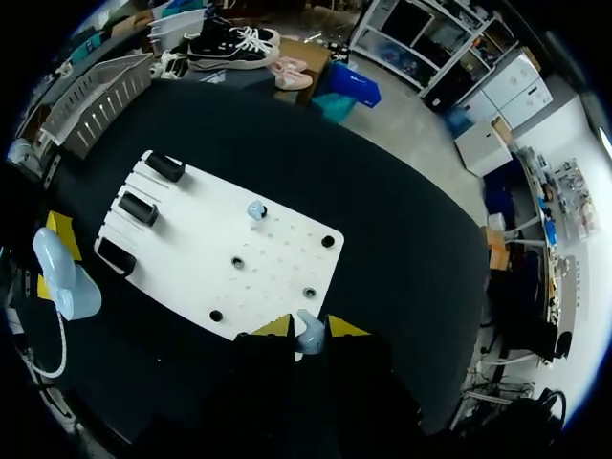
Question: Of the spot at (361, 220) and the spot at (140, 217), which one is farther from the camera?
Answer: the spot at (361, 220)

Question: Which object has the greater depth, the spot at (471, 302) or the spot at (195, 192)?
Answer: the spot at (471, 302)

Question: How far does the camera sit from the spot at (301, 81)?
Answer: about 590 millimeters

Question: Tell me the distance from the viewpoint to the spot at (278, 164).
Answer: about 247 millimeters

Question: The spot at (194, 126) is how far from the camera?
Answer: about 228 millimeters

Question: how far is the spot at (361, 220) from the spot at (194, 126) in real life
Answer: about 280 millimeters

